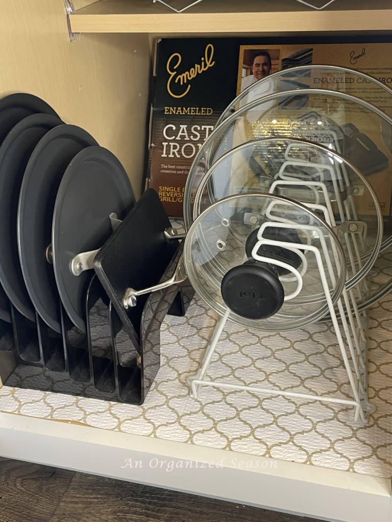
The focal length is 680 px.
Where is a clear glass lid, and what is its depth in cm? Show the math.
Pixel: (307, 188)
Edges: (225, 154), (381, 231)
Apparent span = √((381 − 225)² + (231 − 154)²) = 174 px
Actual span ≈ 20.1 cm
Depth = focal length × actual span / apparent span = 680 × 20.1 / 174 = 78.6 cm
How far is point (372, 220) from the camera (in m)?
0.79
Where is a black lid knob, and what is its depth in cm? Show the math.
Pixel: (253, 290)
Edges: (222, 279), (283, 301)
Apparent span = √((283 − 222)² + (301 − 279)²) = 65 px
Actual span ≈ 6.6 cm
Depth = focal length × actual span / apparent span = 680 × 6.6 / 65 = 69.0 cm
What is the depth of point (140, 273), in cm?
78.6
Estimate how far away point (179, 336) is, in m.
0.88
